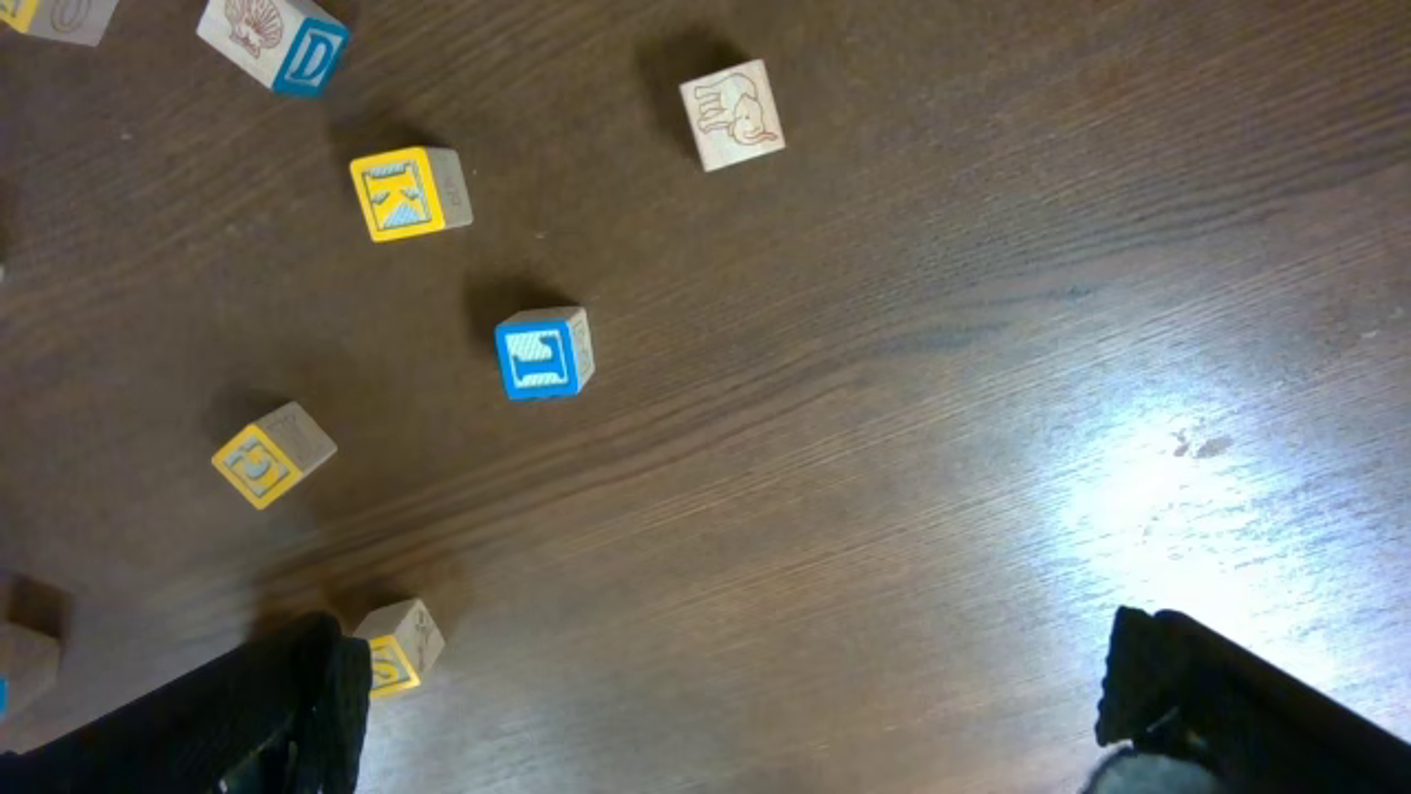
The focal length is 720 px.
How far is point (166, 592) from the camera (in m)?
0.365
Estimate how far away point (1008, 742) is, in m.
0.364
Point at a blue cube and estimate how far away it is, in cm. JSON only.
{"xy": [541, 338], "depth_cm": 27.8}
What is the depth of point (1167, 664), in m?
0.078
